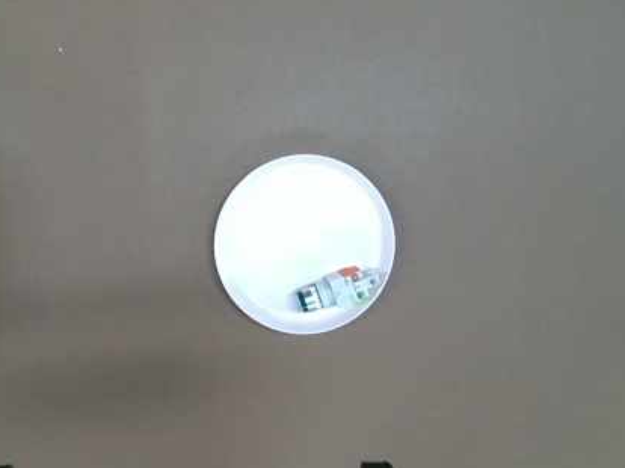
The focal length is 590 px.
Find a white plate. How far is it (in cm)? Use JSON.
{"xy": [305, 218], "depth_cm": 60.9}
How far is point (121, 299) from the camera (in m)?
0.631
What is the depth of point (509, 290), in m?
0.617
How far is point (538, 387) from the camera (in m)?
0.629
